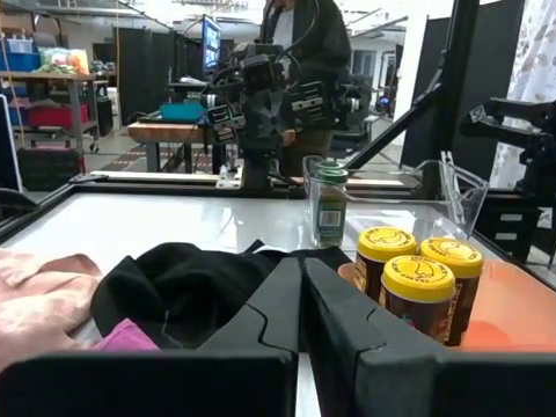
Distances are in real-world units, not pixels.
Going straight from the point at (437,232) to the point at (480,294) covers 0.224 metres.
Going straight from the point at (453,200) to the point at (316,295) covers 0.695 metres.
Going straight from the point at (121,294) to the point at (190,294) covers 0.062 metres.
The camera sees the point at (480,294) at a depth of 0.421 metres.
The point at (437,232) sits 0.634 metres from the camera.
